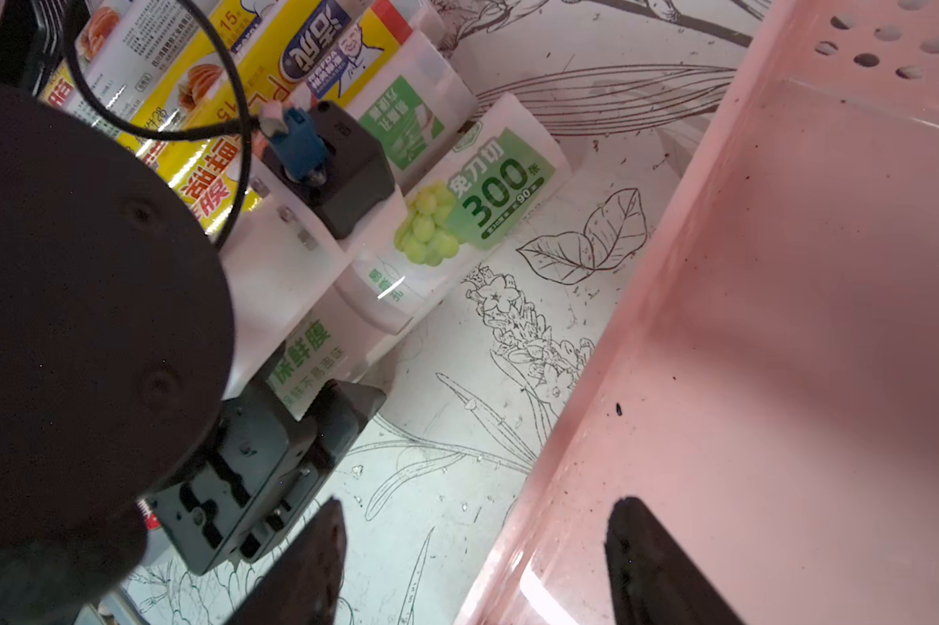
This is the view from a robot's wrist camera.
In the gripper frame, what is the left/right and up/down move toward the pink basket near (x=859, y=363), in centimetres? 15.2 cm right and 2.3 cm down.
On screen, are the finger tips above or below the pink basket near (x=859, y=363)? Below.
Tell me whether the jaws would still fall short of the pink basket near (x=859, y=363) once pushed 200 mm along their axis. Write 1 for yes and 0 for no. 0
